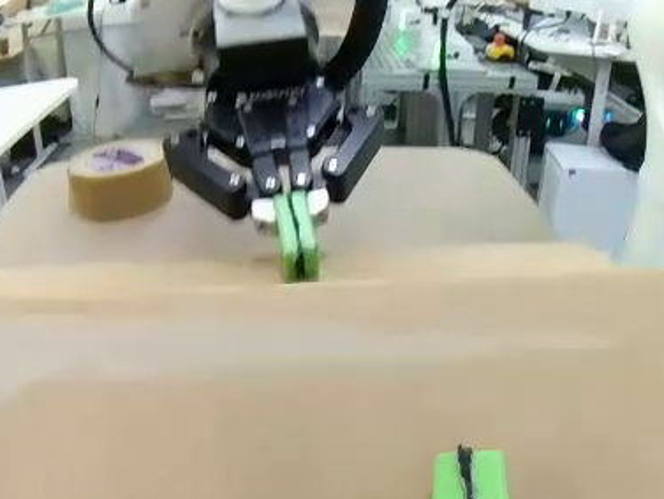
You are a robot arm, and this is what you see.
Operator: How far does the camera sit from the spot at pixel column 395, row 478? Round it.
Robot: Approx. 15 cm.
Operator: Need depth of the spot at pixel column 59, row 99 from the camera. Round it.
Robot: Approx. 116 cm.
Operator: What's the depth to the spot at pixel column 626, row 390? Round it.
Robot: Approx. 17 cm.
Operator: camera to the spot at pixel column 101, row 244 distance pls
Round it.
Robot: Approx. 58 cm.
Operator: Verify: the spot at pixel column 624, row 339 has smaller depth from the camera than the spot at pixel column 236, row 230.
Robot: Yep.
